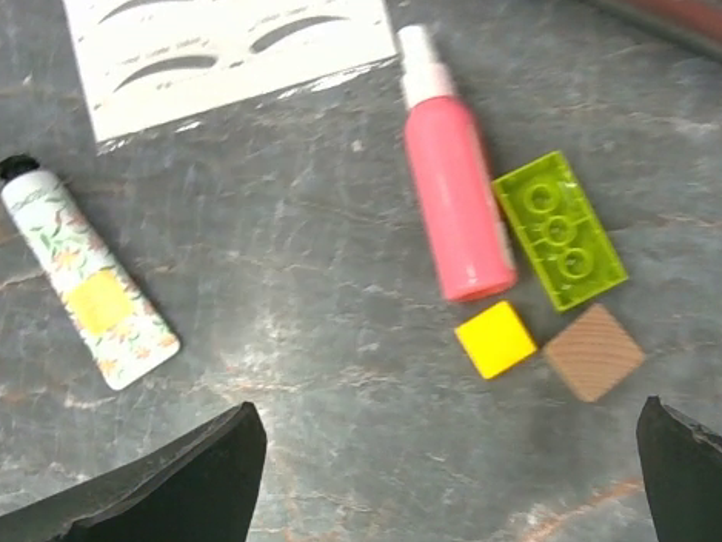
Question: Should the gripper move to the right or to the left in order to line up with the wooden block near (x=593, y=353)?
[1] left
[2] right
Answer: [2] right

Question: Horizontal direction for moving the wooden block near (x=593, y=353) to the pink tube? (left/right)
[1] right
[2] left
Answer: [2] left

Question: Is the green brick near (x=558, y=227) down or up from the pink tube, going by the image?
[1] up
[2] down
Answer: [2] down

Question: Which direction should the gripper move sideways to give the green brick near (x=558, y=227) a wide berth?
[1] right
[2] left
Answer: [2] left

Question: As seen in the frame, should the wooden block near (x=593, y=353) be carried up or down to reach the pink tube?
[1] up
[2] down
Answer: [1] up

Question: Would the gripper fingertips overshoot the wooden block near (x=593, y=353) given a forward move of 6 inches?
[1] No
[2] Yes
Answer: [2] Yes

